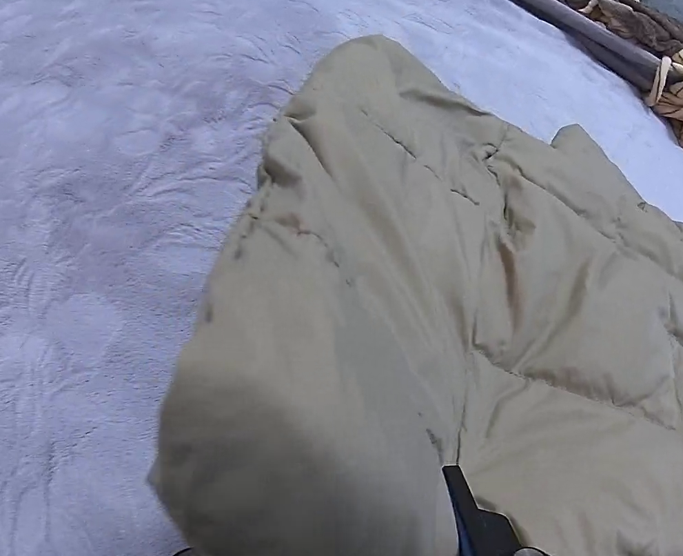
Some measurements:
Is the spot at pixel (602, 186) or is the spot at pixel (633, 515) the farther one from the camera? spot at pixel (602, 186)
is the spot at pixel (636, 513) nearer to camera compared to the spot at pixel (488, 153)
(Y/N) Y
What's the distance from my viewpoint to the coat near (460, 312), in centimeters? 15.6
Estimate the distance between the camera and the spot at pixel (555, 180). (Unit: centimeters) 22.4
